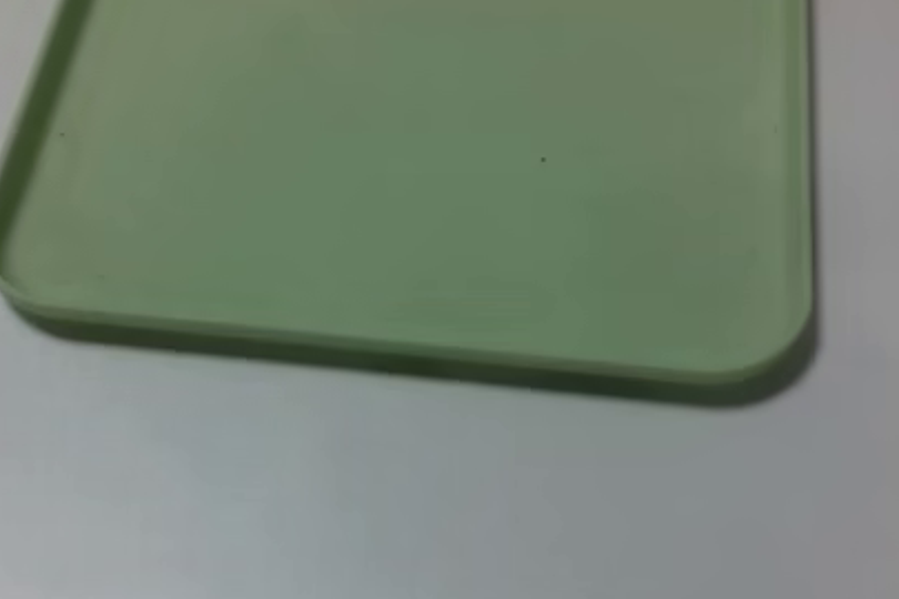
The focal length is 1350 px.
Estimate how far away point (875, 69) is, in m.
0.478
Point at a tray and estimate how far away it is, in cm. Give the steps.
Location: (425, 109)
Endpoints: (18, 119), (809, 119)
Size in the image = 809 - 18 = 791 px
Physical size ≈ 27.0 cm
Depth = focal length × physical size / size in the image = 1350 × 27.0 / 791 = 46.1 cm
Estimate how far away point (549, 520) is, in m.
0.389
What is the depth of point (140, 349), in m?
0.424
